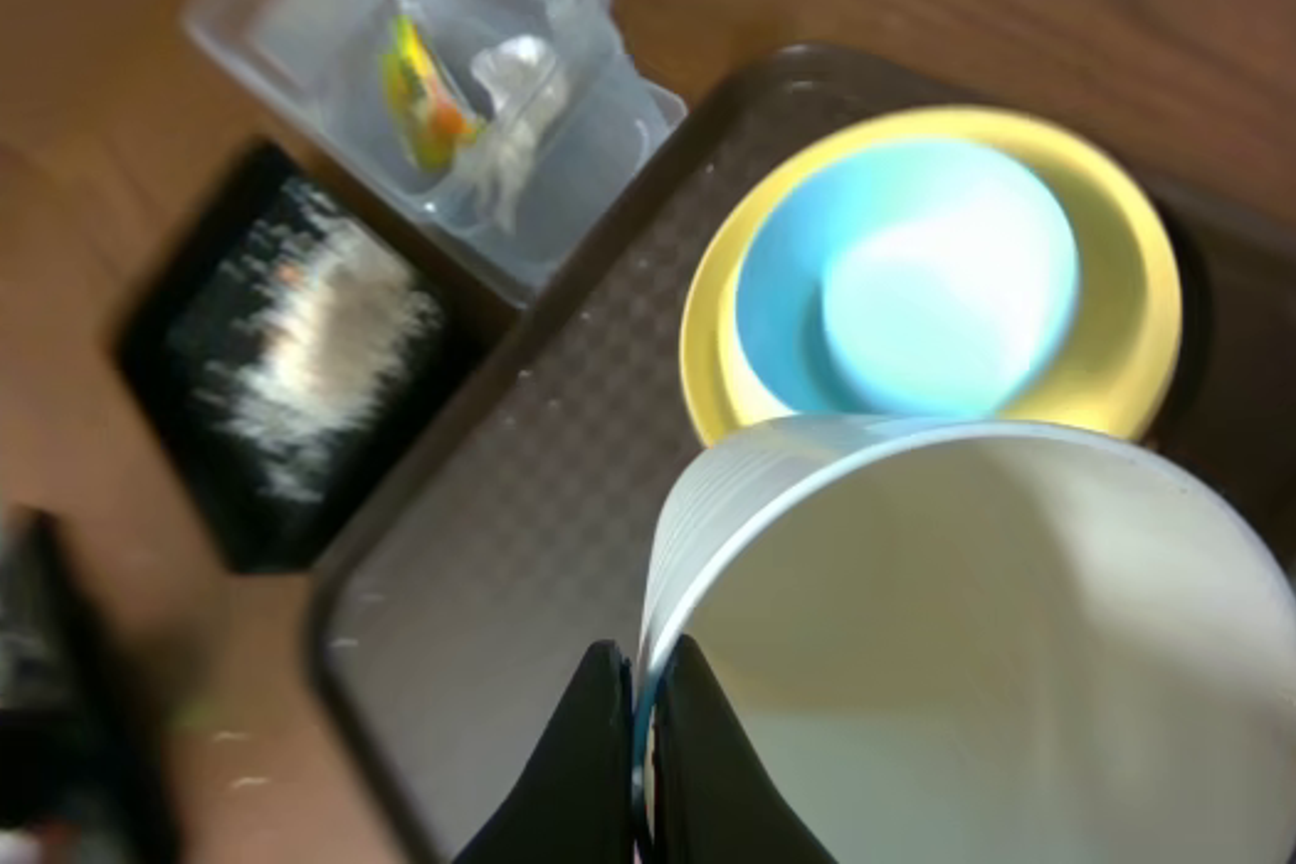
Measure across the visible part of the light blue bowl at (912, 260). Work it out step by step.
Real size ≈ 11.8 cm
Edges: (741, 277), (1077, 277)
Size in pixels = 1077 - 741 = 336 px
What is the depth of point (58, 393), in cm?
63.0
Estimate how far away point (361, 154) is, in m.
0.509
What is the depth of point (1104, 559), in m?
0.118
